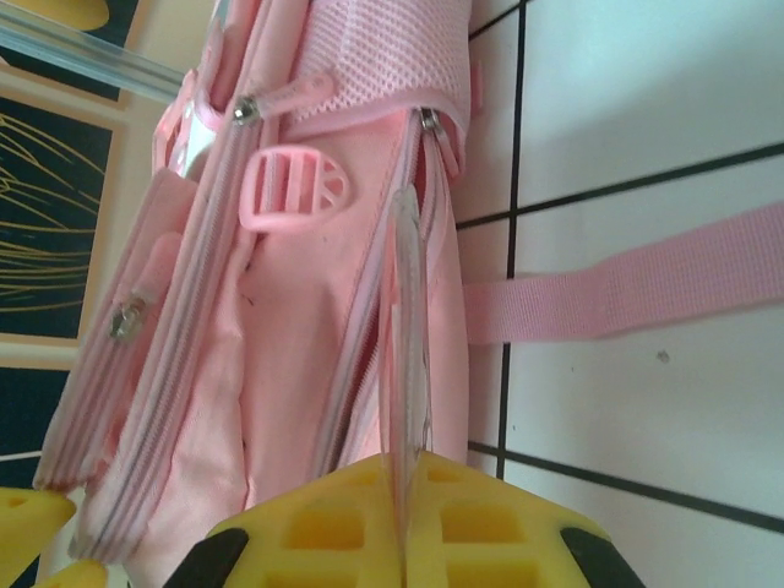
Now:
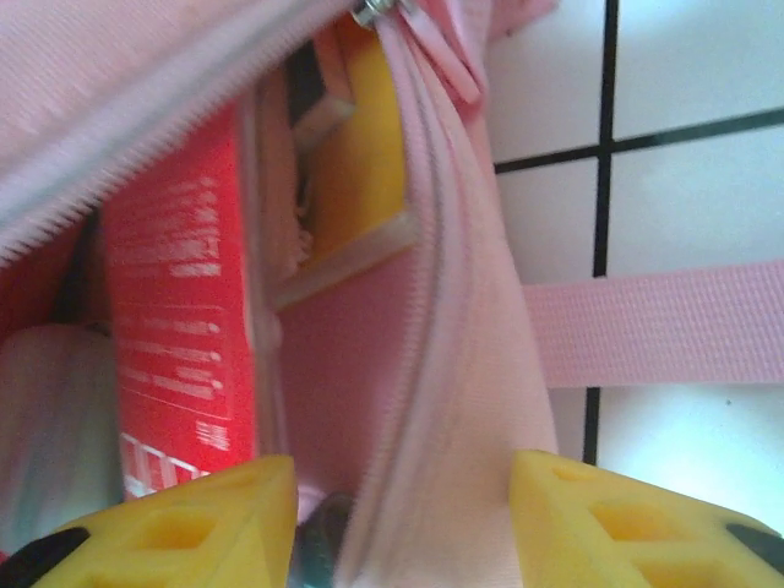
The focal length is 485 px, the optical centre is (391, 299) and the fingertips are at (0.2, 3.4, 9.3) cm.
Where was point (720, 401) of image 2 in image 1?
[568, 367]
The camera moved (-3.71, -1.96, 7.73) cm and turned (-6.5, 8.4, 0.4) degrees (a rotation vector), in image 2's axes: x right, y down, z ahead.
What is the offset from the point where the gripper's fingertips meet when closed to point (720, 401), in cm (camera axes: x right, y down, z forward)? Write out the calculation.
Same point in image 1: (568, 367)
Lens distortion: small
With the camera's turn undone = (568, 367) rotated by (6.5, -8.4, -0.4) degrees = (490, 309)
Shift in x = 490 - 720 = -230 px
Pixels from centre = 490 - 391 = 99 px
Depth = (focal length * move right - pixels from centre * move ahead) / shift = (485 * (-3.71) - 99 * 7.73) / (-230) = (-1799.35 - 765.27) / (-230) = -2564.62 / (-230) = 11.2 cm
Right of the camera = (x - centre x) * depth / focal length = (720 - 391) * 11.2 / 485 = 7.6 cm
Down from the camera = (y - centre y) * depth / focal length = (401 - 299) * 11.2 / 485 = 2.4 cm
Offset = (right, down, depth) - fingertips = (7.6, 2.4, 11.2) - (0.2, 3.4, 9.3) = (7.4, -1.0, 1.9) cm
If I closed now, would that point be between the fingertips? no
